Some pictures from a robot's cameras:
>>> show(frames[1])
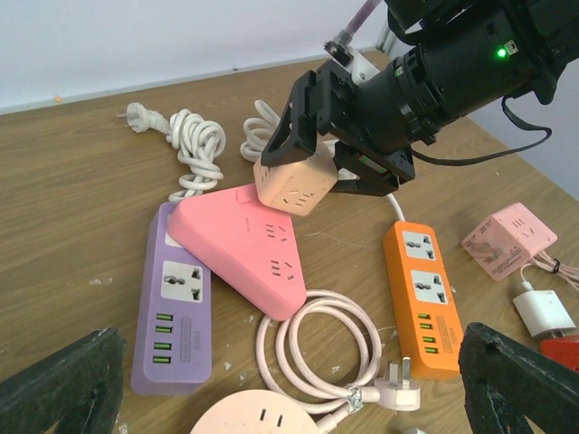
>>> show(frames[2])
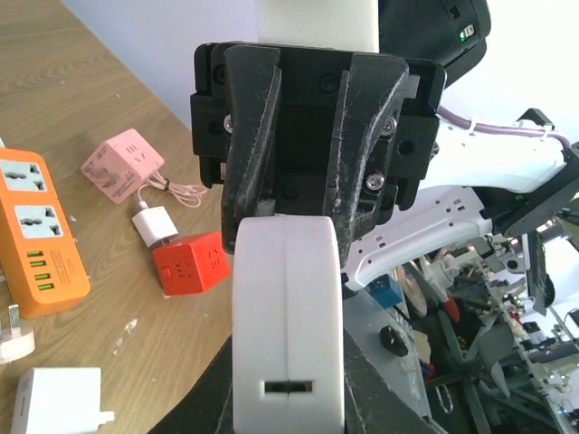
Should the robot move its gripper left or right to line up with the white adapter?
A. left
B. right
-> A. left
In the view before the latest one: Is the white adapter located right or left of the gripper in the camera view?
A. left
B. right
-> B. right
